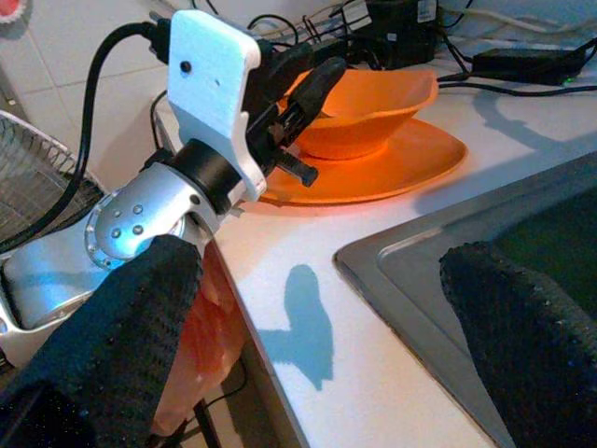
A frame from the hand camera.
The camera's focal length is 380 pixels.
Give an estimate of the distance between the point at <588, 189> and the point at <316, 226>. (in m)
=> The distance is about 0.211 m.
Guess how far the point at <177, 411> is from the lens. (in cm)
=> The camera is 44.0 cm from the point at <177, 411>.
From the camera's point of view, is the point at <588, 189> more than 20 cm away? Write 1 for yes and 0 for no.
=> 1
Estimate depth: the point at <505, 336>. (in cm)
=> That's 7.5 cm.
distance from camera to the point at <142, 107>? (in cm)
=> That's 71.2 cm.
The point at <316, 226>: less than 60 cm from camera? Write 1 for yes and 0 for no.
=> 1
